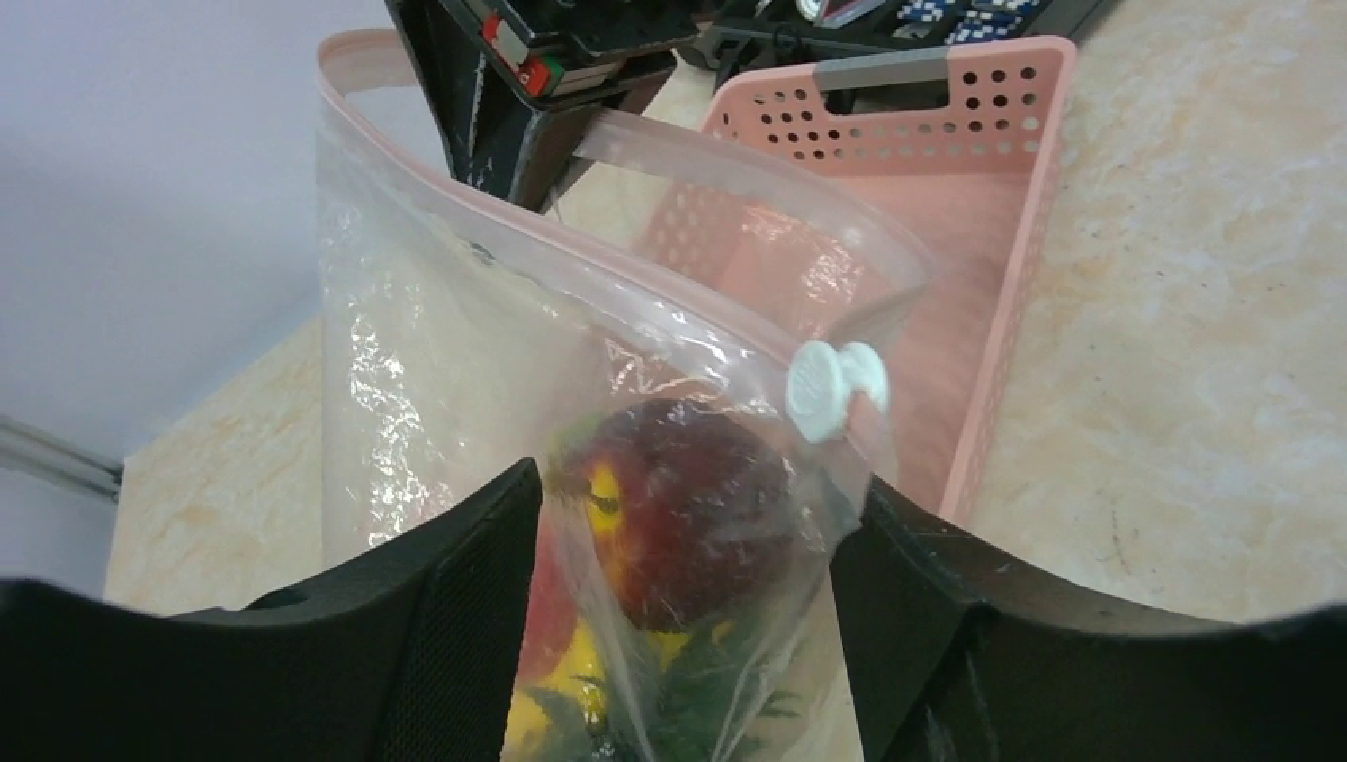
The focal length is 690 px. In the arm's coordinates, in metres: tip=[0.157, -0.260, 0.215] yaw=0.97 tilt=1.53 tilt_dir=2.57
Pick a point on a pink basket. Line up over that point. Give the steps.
Pink basket: at (952, 165)
Going straight down, the gripper lands at: (684, 470)
Error right in the picture: about 0.101 m
Error up in the picture: about 0.296 m
Picture right, in the arm's axes = (cos(yaw), sin(yaw)) = (cos(0.97), sin(0.97)) = (0.565, 0.825)
Picture up, in the arm's axes = (-sin(yaw), cos(yaw)) = (-0.825, 0.565)
Move = error right * picture right + error up * picture up = 0.101 * (0.565, 0.825) + 0.296 * (-0.825, 0.565) = (-0.187, 0.251) m
Goal = tip + move = (0.157, -0.260) + (-0.187, 0.251) = (-0.030, -0.009) m
Length of the move = sqrt((-0.187)^2 + 0.251^2) = 0.313 m
Already lined up (within 0.02 m)? 0.313 >= 0.02, so no
